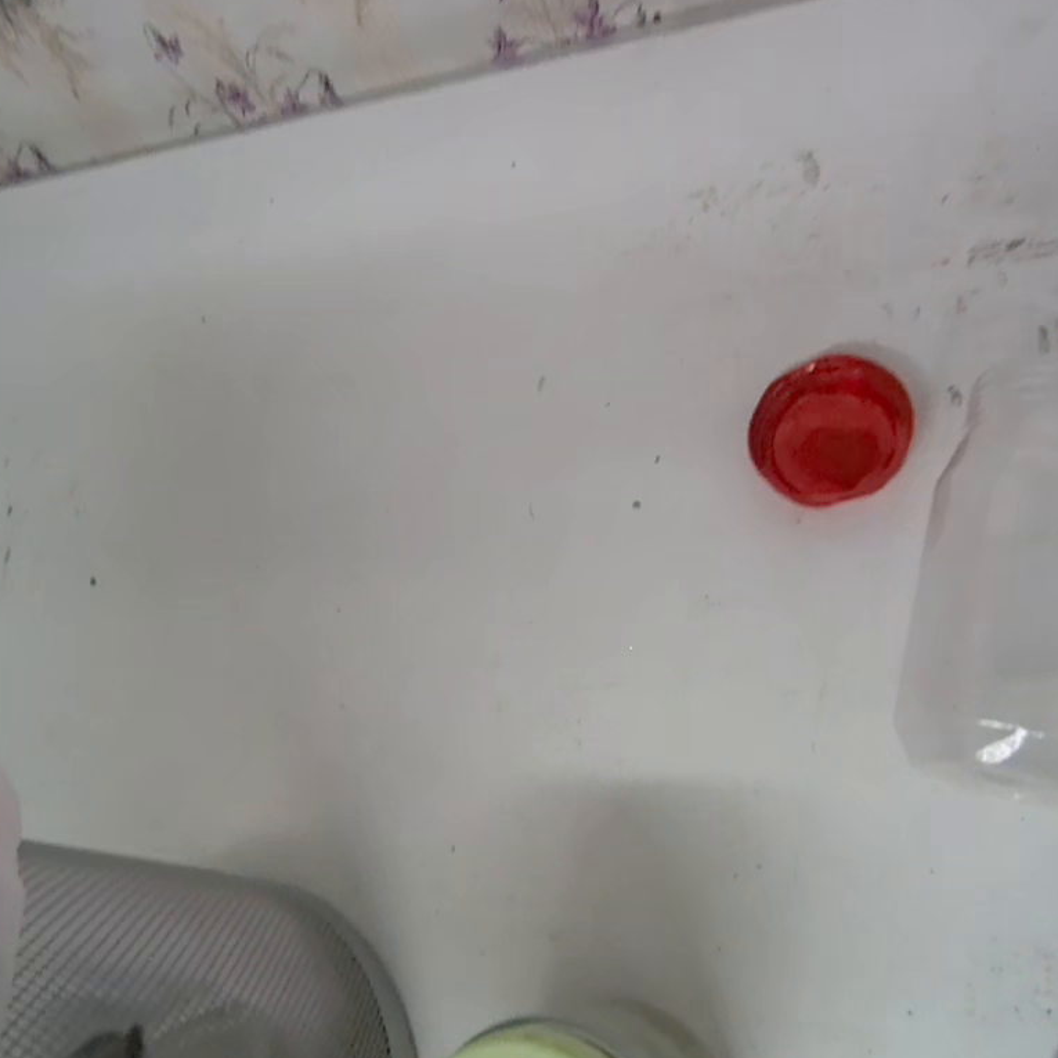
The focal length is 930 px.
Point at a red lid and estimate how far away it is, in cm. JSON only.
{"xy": [830, 421], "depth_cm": 38.8}
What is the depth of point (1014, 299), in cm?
38.4
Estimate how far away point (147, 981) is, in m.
0.260
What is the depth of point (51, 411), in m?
0.556
